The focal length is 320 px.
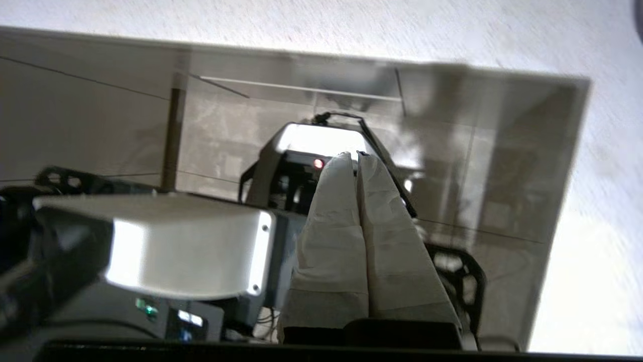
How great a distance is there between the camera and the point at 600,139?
13.81 inches

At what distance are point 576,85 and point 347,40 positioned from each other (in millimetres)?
272

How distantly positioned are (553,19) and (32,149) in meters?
1.142

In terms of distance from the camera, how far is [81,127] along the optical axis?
3.161ft

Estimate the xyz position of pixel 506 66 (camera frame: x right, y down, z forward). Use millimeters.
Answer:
(209, -131, 362)

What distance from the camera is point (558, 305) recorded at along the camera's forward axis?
0.376m

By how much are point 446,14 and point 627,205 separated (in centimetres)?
29.2

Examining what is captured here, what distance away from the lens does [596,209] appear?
0.359 metres

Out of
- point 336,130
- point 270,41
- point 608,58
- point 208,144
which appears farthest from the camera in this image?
point 208,144

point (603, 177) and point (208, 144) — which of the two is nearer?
point (603, 177)

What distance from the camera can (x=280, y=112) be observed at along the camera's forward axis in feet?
4.074

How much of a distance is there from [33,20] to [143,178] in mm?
702

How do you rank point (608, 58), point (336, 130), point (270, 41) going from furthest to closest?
point (336, 130) > point (270, 41) > point (608, 58)

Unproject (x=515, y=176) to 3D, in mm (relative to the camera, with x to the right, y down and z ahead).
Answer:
(635, -19, 1050)

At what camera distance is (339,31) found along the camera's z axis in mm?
417

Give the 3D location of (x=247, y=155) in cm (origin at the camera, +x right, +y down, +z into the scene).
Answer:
(-29.9, -10.8, 131.3)

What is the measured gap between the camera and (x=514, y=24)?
0.356 meters

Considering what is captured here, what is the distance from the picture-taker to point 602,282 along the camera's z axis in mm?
362

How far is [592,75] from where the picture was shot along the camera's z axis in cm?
34.0

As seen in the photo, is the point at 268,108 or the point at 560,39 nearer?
the point at 560,39

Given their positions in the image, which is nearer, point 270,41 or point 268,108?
point 270,41

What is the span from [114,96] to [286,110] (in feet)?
1.862

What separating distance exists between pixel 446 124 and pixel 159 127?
105.5cm
